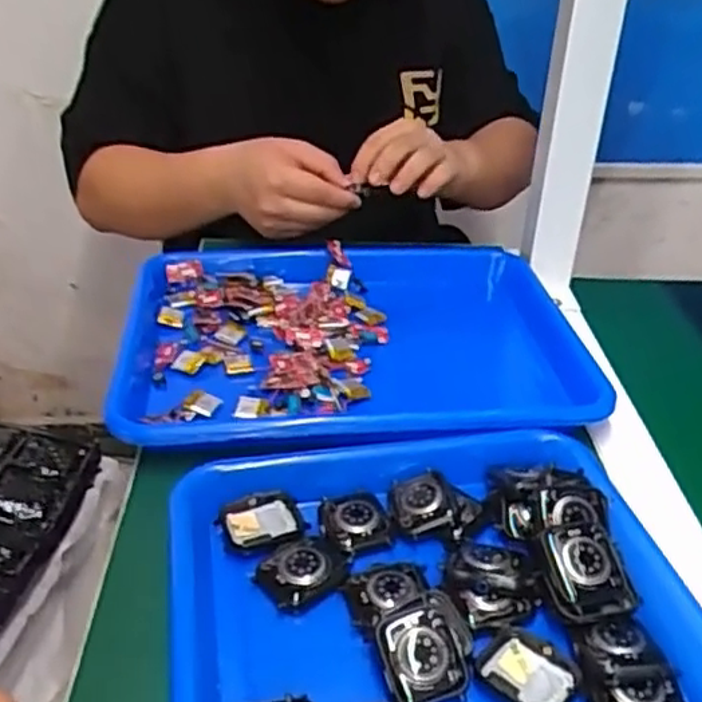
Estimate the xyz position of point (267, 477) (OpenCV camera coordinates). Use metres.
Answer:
(-0.049, 0.074, 0.461)

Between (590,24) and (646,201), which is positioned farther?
(646,201)

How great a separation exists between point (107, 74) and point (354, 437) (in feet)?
2.623

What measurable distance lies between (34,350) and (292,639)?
117.5 cm

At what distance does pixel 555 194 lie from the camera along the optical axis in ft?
2.147

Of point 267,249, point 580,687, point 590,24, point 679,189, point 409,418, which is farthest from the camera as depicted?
point 679,189

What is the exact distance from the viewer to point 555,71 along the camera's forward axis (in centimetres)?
63.9

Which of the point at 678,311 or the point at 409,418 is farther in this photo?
the point at 678,311

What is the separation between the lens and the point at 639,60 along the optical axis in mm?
1136

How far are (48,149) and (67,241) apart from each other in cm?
15.6

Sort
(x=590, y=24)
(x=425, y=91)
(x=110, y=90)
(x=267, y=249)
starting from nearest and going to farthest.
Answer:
(x=590, y=24) → (x=267, y=249) → (x=425, y=91) → (x=110, y=90)

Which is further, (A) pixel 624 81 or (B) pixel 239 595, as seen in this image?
(A) pixel 624 81

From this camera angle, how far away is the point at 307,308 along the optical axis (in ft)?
2.035

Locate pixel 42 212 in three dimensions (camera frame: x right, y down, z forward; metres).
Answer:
(-0.514, -0.231, 1.305)

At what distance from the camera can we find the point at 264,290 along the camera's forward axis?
2.093ft

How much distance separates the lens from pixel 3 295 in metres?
1.384

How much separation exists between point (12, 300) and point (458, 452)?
1133mm

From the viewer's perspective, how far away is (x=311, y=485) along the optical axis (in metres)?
0.466

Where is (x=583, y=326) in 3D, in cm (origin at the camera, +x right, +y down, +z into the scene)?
(19.7, -2.1, 66.6)

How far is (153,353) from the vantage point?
1.919ft

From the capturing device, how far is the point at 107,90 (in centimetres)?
110.4

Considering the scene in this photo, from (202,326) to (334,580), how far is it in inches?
10.49

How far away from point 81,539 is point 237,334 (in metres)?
0.207
